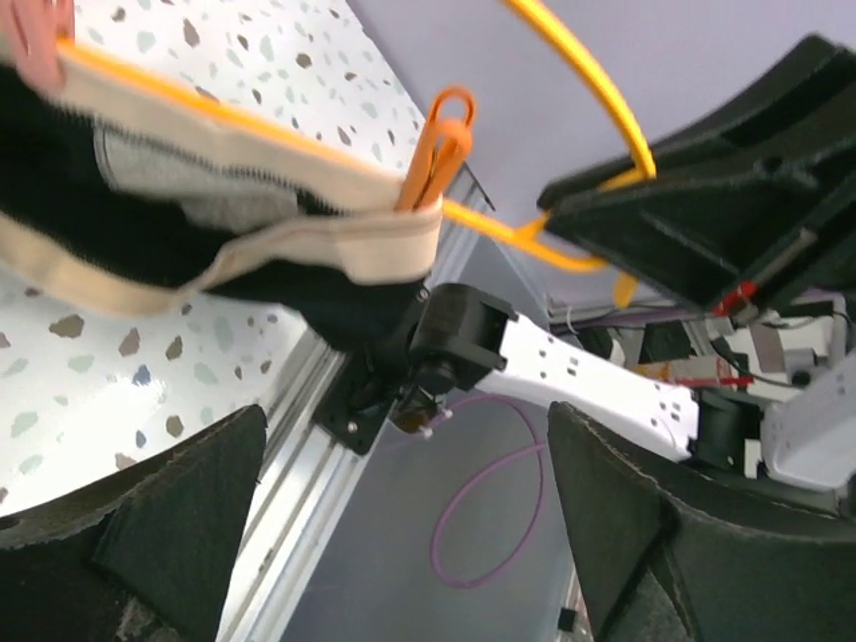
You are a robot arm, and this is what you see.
From the camera's view, which side of the orange clip located at 444,146 faces away from the pink clip located at 34,36, left or right, so a sideways reach there won't hit the pink clip located at 34,36?
Answer:
Right
Of the pink clip located at 34,36 and the orange clip located at 444,146, how many sit further left in the photo than the orange clip located at 444,146: none or one?
Answer:
One
If you scatter-plot the objects' pixel coordinates on matplotlib's default y-up axes without inverting them, which of the orange clip located at 444,146 or the pink clip located at 34,36 is plotted higher?
Answer:
The orange clip
